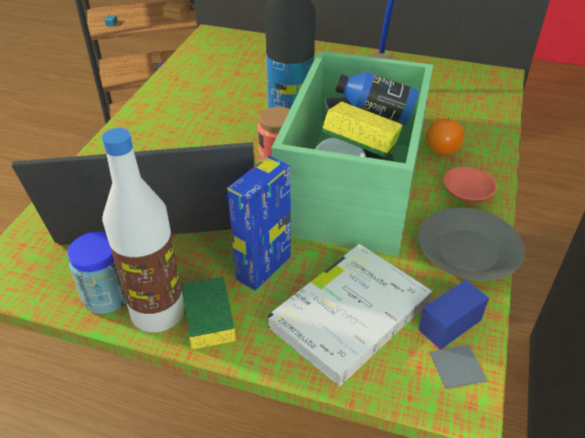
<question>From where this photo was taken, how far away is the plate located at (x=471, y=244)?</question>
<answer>About 95.6 cm.</answer>
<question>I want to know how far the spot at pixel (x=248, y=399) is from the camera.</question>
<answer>Approximately 178.3 cm.</answer>
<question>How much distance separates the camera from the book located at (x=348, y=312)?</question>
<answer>The camera is 83.1 cm from the book located at (x=348, y=312).</answer>
